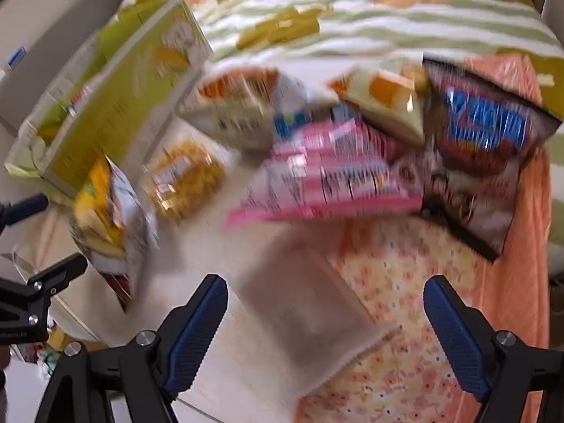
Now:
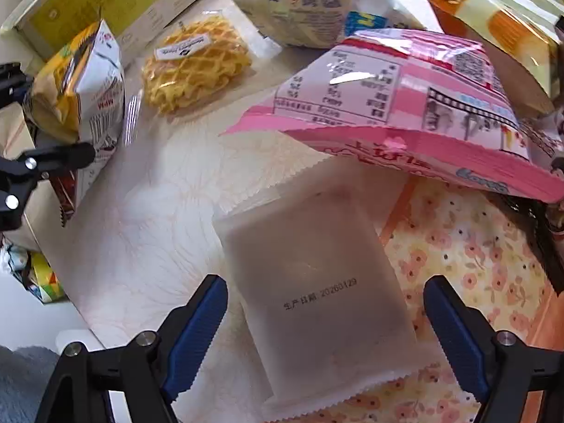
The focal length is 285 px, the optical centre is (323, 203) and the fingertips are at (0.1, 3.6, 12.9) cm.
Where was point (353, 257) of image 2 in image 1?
[316, 281]
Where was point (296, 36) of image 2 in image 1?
[247, 145]
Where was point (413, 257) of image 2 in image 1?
[362, 271]
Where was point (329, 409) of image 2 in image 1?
[336, 389]
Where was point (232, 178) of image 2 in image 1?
[233, 253]
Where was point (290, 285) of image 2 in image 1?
[284, 309]
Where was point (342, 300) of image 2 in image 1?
[313, 307]
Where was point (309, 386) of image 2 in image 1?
[312, 369]
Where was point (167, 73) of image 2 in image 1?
[167, 192]
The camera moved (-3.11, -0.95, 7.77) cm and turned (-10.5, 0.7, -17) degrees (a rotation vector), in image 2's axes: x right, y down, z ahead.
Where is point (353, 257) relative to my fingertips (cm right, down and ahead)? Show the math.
Same point in image 1: (316, 281)
Lens distortion: small
Corrected for the turn = (316, 281) rotated by (10.5, -0.7, 17) degrees = (299, 222)
Disparity in x = 299 - 353 = -54 px
Pixels from centre = 299 - 323 = -24 px
Depth = (focal length × move right - pixels from centre × move ahead) / disparity = (285 × (-3.11) - (-24) × 7.77) / (-54) = (-886.35 - (-186.48)) / (-54) = -699.87 / (-54) = 13.0 cm
Right of the camera = (x - centre x) × depth / focal length = (353 - 323) × 13.0 / 285 = 1.4 cm
Down from the camera = (y - centre y) × depth / focal length = (257 - 203) × 13.0 / 285 = 2.5 cm
Offset = (right, down, depth) - fingertips = (1.4, 2.5, 13.0) - (0.1, 3.6, 12.9) = (1.3, -1.1, 0.1) cm
Between the fingers? maybe
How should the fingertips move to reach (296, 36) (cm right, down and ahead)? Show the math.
Same point in image 1: (247, 145)
Lens distortion: too large to triangulate
Estimated depth ≈ 15.7 cm
Right of the camera ≈ -1.7 cm
Down from the camera ≈ -10.6 cm
Offset = (right, down, depth) - fingertips = (-1.7, -10.6, 15.7) - (0.1, 3.6, 12.9) = (-1.8, -14.2, 2.8) cm
Between the fingers? no
